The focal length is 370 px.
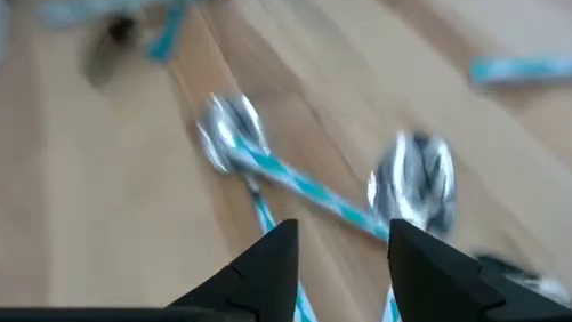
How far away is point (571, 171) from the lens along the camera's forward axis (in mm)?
178

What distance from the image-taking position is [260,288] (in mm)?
65

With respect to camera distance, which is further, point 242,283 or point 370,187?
point 370,187

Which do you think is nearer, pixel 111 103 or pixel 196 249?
pixel 196 249

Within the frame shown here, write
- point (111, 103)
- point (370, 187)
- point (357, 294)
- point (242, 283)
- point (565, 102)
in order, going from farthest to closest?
point (111, 103) > point (565, 102) > point (370, 187) > point (357, 294) > point (242, 283)

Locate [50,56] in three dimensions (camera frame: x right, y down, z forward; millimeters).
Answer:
(-194, -86, 319)

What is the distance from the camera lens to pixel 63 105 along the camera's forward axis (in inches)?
10.87

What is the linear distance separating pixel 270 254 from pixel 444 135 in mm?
161

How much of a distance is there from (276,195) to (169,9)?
0.226 m

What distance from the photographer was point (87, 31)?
334 mm

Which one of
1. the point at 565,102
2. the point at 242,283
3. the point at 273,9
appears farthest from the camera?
the point at 273,9

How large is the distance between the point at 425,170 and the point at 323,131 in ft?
0.226

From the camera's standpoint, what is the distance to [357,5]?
29.8cm

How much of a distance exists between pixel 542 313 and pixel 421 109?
18.0 centimetres

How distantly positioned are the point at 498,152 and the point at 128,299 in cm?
20.3

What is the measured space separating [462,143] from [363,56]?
0.096 metres

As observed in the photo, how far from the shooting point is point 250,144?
0.208 m

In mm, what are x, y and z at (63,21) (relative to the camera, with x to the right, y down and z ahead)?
(-202, -127, 350)

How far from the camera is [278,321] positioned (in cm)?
7.2

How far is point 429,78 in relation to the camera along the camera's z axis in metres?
0.235

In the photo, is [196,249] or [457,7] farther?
[457,7]

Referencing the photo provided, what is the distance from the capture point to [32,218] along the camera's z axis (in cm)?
21.8

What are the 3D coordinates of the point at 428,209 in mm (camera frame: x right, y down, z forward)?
(66, 22, 166)
